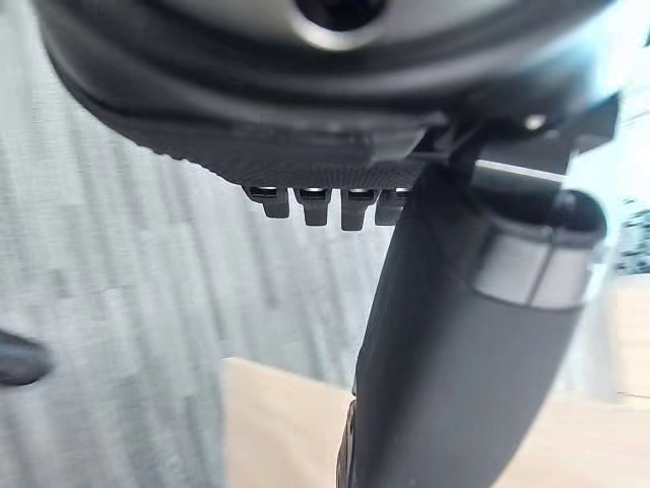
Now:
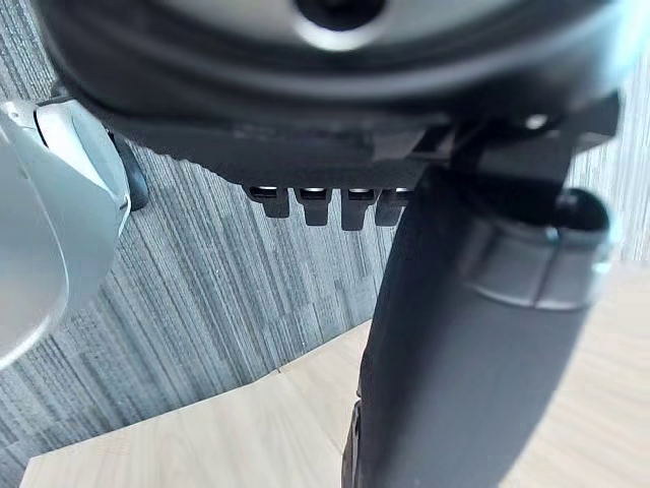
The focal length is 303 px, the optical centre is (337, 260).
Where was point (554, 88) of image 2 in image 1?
on the gripper
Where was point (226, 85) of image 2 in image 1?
on the gripper
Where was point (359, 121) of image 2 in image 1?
on the gripper
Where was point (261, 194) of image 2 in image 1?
on the gripper
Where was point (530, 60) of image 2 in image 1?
on the gripper
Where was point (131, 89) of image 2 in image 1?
on the gripper
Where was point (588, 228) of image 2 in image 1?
on the gripper
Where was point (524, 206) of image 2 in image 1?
on the gripper
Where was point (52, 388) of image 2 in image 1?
out of view
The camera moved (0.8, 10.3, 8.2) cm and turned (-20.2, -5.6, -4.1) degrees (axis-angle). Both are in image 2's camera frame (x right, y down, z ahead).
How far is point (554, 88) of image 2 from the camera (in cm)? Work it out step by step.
Same point in image 1: it moves with the camera, so can't triangulate
Depth by eye ≈ 4.0 cm
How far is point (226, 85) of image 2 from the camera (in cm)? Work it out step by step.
Same point in image 1: it moves with the camera, so can't triangulate
Depth by eye ≈ 4.2 cm
